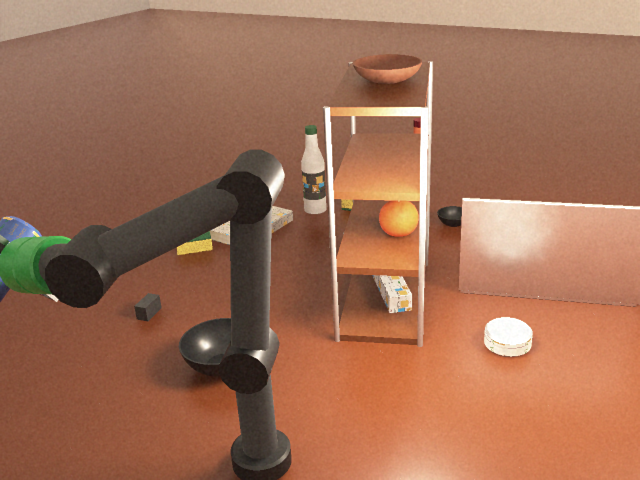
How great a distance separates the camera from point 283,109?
2.751 metres

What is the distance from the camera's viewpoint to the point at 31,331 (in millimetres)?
1417

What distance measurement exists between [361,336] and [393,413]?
209mm

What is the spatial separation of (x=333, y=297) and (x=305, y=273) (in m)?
0.294

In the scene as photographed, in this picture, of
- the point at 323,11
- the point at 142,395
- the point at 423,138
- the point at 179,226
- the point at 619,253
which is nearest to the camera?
the point at 179,226

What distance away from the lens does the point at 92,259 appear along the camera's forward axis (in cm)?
75.6

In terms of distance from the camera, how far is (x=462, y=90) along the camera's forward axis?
9.418 ft

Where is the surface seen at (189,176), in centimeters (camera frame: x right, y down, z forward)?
(-40.2, -19.6, 215.0)

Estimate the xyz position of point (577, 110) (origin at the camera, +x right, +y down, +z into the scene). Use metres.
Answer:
(0.942, -0.474, 2.553)

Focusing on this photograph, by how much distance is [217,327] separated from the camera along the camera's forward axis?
1.325 metres

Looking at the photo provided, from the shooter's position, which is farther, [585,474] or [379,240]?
[379,240]

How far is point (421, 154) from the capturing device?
1.135 meters

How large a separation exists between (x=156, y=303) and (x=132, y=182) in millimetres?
779

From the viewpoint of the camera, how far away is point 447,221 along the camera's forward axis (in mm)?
1724

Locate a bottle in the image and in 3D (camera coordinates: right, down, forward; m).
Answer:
(313, 174), at (-0.017, -0.170, 1.807)

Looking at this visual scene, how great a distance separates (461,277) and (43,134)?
183.0 centimetres

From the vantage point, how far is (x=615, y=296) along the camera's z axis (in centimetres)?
138.5

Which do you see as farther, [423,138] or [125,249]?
[423,138]
